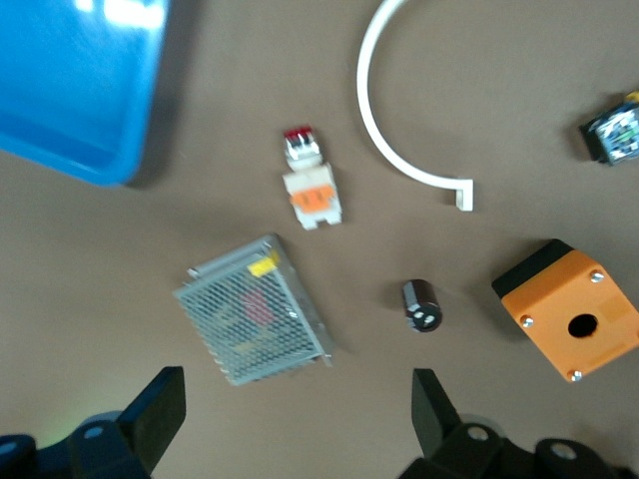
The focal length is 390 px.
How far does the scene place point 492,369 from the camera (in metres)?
0.379

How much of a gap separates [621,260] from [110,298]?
486mm

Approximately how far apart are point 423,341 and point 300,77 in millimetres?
267

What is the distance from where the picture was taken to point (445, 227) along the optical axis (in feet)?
1.113

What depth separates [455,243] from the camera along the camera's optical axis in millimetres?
343

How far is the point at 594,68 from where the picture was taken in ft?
0.950

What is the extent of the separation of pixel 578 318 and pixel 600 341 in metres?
0.021

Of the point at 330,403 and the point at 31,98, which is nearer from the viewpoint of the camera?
the point at 31,98

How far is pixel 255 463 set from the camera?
0.450m

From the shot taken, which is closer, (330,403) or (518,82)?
(518,82)

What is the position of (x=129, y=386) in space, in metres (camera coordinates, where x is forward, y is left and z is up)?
(0.434, 0.219, -0.162)

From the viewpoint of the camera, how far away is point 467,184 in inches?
11.87

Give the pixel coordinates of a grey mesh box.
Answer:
[255,310]

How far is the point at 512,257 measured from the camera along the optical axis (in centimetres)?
34.2

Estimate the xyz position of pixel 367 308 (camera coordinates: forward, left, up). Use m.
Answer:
(0.372, -0.043, -0.063)

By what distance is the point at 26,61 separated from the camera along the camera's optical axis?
331mm

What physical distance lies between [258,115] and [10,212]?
271mm

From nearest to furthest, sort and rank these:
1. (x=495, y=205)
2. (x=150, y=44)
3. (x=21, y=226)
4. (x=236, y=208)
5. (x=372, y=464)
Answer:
(x=150, y=44)
(x=495, y=205)
(x=236, y=208)
(x=21, y=226)
(x=372, y=464)
